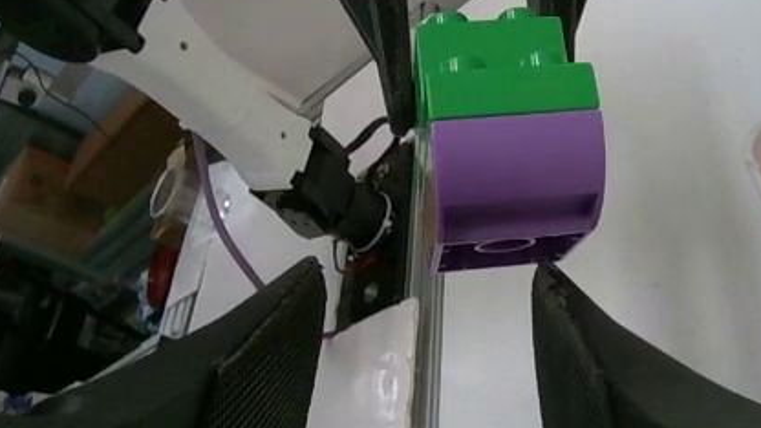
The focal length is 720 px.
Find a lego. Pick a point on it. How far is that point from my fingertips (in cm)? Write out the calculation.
Where the fingertips would meet: at (427, 270), depth ≈ 14.9 cm
Lego: at (480, 68), depth ≈ 14.3 cm
Ahead = object depth - fingertip depth = 14.3 - 14.9 = -0.6 cm
Right of the fingertips ≈ 1.1 cm
Down from the fingertips ≈ -4.1 cm
Straight-line distance = √(ahead² + right² + down²) = √((-0.6)² + 1.1² + (-4.1)²) = 4.3 cm
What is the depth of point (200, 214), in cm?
111.4
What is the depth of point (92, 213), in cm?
444.9
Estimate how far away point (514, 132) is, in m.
0.130
